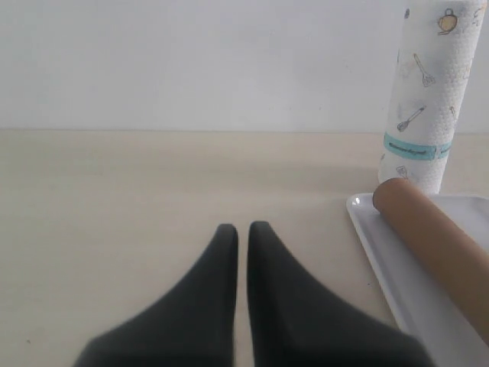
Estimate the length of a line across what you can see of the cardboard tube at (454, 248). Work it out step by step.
Actual span ≈ 4.9 cm
Edges: (428, 270), (469, 236)
Span in pixels = √((469 - 428)² + (270 - 236)²) = 53 px
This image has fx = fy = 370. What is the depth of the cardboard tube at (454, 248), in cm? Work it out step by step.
Distance = focal length · actual span / span in pixels = 370 · 4.9 / 53 = 34.2 cm
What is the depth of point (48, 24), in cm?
61.6
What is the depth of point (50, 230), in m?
0.44
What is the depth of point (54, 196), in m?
0.51
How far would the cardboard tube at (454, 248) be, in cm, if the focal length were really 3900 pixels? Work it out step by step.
Distance = focal length · actual span / span in pixels = 3900 · 4.9 / 53 = 360.6 cm
